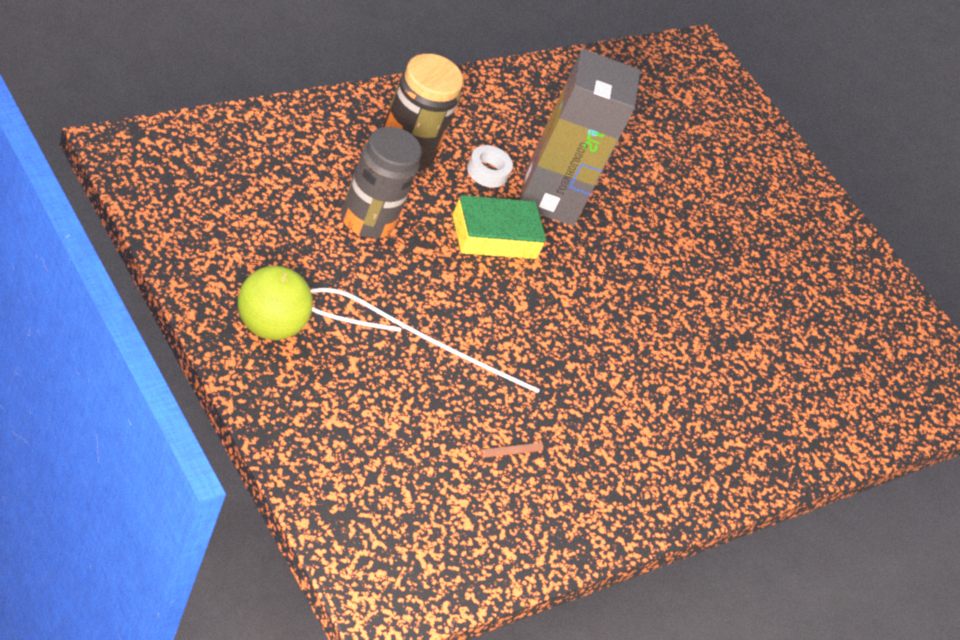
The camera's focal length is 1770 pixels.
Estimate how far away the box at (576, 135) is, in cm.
206.9
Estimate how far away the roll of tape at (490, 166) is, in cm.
212.4
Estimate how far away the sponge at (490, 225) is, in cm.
204.8
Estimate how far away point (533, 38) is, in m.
3.352
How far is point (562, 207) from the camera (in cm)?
209.7
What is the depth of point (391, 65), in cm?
317.3
